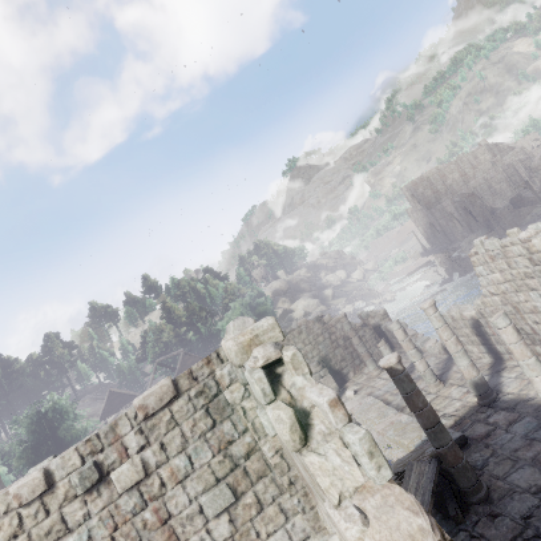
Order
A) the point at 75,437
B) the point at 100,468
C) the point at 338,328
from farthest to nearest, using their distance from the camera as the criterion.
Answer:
the point at 75,437 → the point at 338,328 → the point at 100,468

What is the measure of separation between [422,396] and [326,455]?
851cm

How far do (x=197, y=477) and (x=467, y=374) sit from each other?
11.6 meters

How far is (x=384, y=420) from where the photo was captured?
19123 mm

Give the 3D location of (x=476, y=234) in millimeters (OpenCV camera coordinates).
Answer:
(28489, -5379, 61535)

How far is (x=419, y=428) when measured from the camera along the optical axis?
16711mm

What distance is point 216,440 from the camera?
836 centimetres

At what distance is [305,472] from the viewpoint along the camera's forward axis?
18.7 ft

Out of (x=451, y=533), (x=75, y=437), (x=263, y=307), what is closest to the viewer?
(x=451, y=533)

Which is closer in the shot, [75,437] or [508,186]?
[75,437]

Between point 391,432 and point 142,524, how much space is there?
1220 centimetres

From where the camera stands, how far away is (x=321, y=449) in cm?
472

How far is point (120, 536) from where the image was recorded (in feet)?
25.8

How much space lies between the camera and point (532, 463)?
12.3 m

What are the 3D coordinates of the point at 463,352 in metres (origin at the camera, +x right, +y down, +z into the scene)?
(6.82, 2.84, 16.26)

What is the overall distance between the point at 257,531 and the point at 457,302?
4219 centimetres

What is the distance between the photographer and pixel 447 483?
13005 millimetres

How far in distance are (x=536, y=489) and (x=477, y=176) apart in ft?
246

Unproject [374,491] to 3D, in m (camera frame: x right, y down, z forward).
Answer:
(0.94, 2.02, 4.31)

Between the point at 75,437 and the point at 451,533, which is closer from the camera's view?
the point at 451,533

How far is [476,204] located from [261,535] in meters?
62.0

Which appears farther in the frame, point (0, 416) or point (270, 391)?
point (0, 416)

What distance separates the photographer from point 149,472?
807 cm
